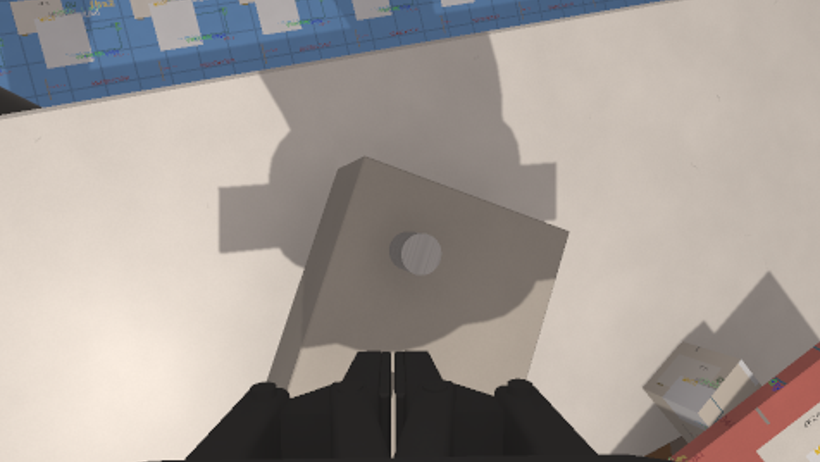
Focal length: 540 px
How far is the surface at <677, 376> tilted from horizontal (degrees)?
90
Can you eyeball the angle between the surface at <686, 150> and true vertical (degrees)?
90
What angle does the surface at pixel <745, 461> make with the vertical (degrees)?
74
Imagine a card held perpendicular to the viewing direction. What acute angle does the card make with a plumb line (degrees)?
74
